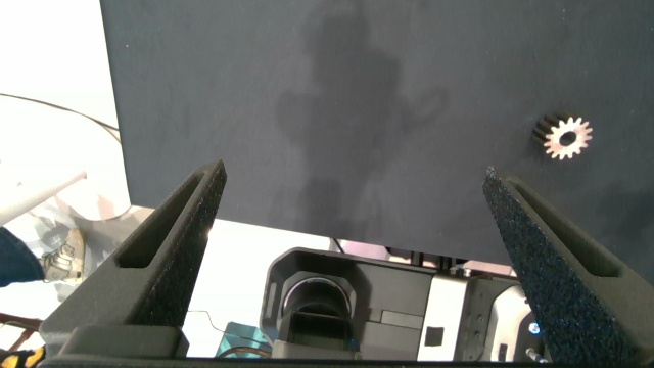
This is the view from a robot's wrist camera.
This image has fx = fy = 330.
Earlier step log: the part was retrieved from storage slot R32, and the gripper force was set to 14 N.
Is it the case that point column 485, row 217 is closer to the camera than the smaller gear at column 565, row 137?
No
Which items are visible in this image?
A metal gear, two gripper fingers, a dark surface, a black bin and a shoe.
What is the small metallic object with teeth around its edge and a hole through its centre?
It is a small gear.
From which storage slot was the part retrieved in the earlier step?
The part was retrieved from storage slot R32.
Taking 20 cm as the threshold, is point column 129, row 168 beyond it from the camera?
Yes
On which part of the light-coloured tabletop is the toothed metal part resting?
The surface beneath it is dark, not light-coloured.
